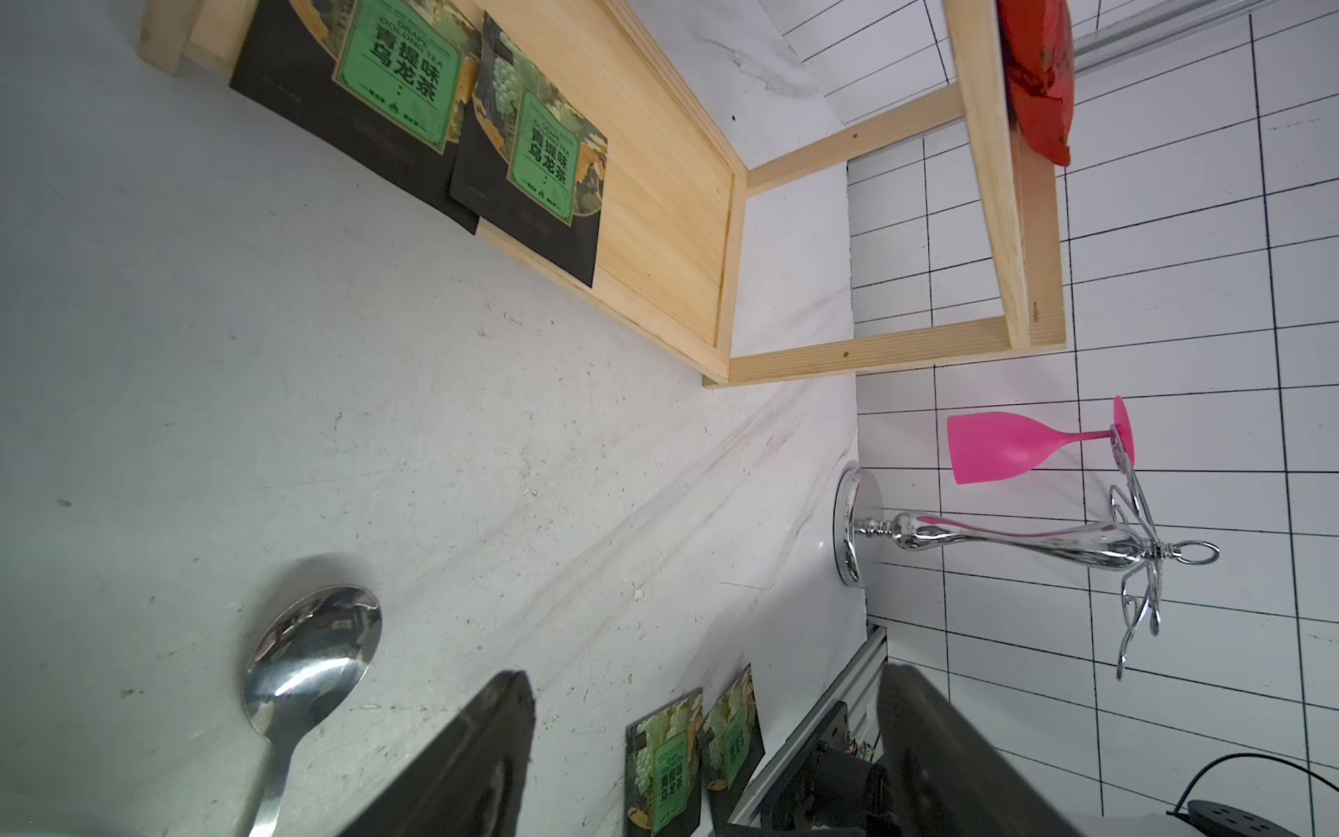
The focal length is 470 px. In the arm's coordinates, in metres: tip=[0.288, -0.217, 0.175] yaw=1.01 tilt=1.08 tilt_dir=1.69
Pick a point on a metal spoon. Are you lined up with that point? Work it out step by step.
Metal spoon: at (309, 660)
Spot straight below the gripper: (363, 587)
Gap right in the picture ≈ -0.022 m
Gap up in the picture ≈ -0.016 m
Picture right, in the arm's axes = (cos(yaw), sin(yaw)) = (cos(1.01), sin(1.01)) = (0.532, 0.847)
Picture up, in the arm's axes = (-sin(yaw), cos(yaw)) = (-0.847, 0.532)
Move = gap right × picture right + gap up × picture up = -0.022 × (0.532, 0.847) + (-0.016) × (-0.847, 0.532) = (0.002, -0.027) m
New position = tip + move = (0.288, -0.217) + (0.002, -0.027) = (0.290, -0.244) m
Length of the move = √(0.002² + (-0.027)²) = 0.027 m
Lined up (within 0.02 m)? 0.027 ≥ 0.02, so no
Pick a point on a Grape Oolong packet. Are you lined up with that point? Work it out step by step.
Grape Oolong packet: at (662, 777)
Spot straight below the gripper: (363, 587)
Gap right in the picture ≈ 0.186 m
Gap up in the picture ≈ -0.147 m
Picture right, in the arm's axes = (cos(yaw), sin(yaw)) = (cos(1.01), sin(1.01)) = (0.532, 0.847)
Picture up, in the arm's axes = (-sin(yaw), cos(yaw)) = (-0.847, 0.532)
Move = gap right × picture right + gap up × picture up = 0.186 × (0.532, 0.847) + (-0.147) × (-0.847, 0.532) = (0.223, 0.079) m
New position = tip + move = (0.288, -0.217) + (0.223, 0.079) = (0.511, -0.138) m
Length of the move = √(0.223² + 0.079²) = 0.237 m
Lined up (within 0.02 m)? 0.237 ≥ 0.02, so no
